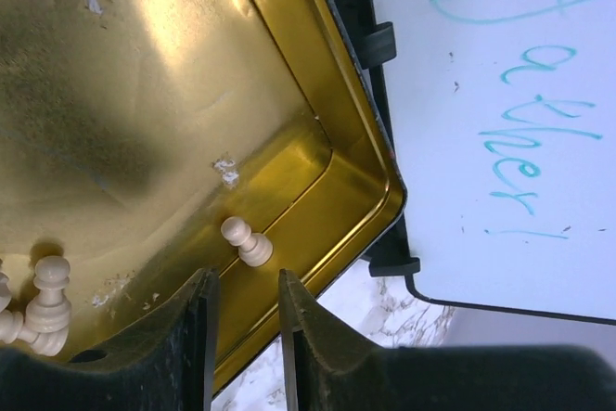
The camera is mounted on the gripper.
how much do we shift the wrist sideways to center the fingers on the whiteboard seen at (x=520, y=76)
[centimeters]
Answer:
10.1 cm right
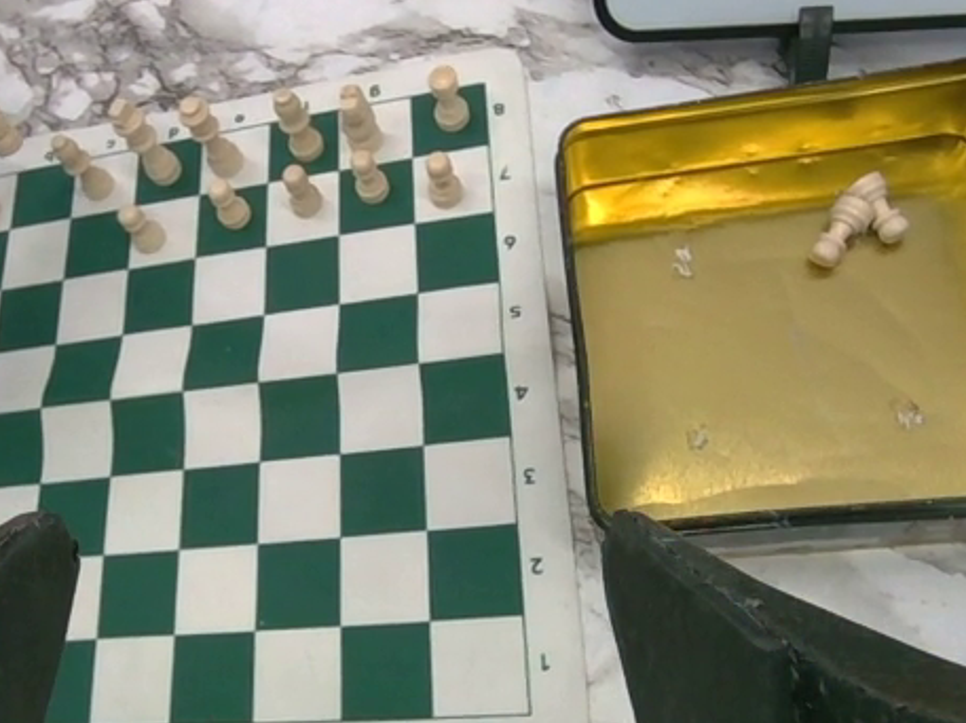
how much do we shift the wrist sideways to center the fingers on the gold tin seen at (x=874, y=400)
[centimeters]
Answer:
20.1 cm right
